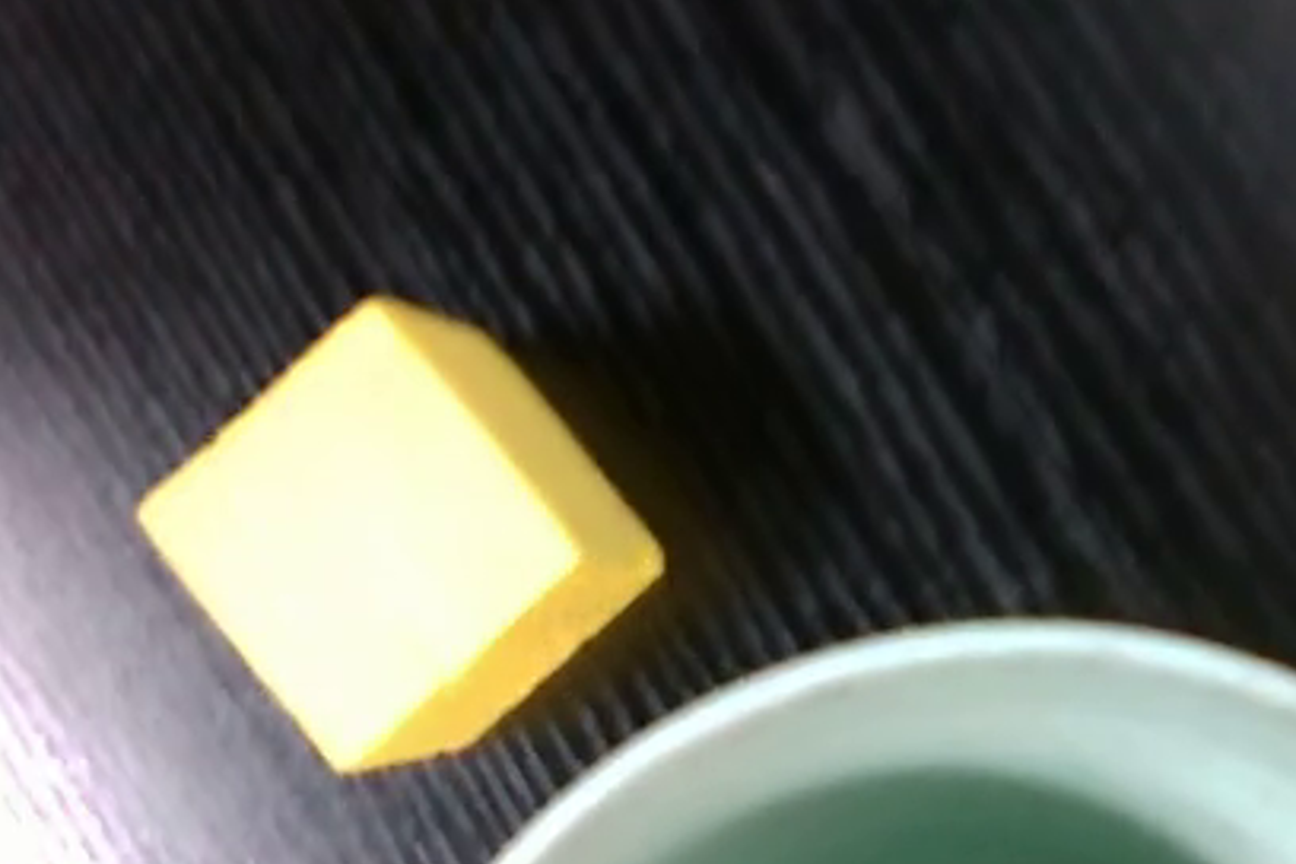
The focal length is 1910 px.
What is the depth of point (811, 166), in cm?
23.2
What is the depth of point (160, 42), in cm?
24.5
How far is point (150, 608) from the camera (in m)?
0.251
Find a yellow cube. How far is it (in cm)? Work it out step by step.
Pixel: (395, 532)
Edge pixels: (271, 388), (530, 690)
Span in pixels = sqrt((530 - 271)^2 + (690 - 388)^2) = 398 px
Physical span: about 4.7 cm
Depth = focal length * physical span / span in pixels = 1910 * 4.7 / 398 = 22.6 cm
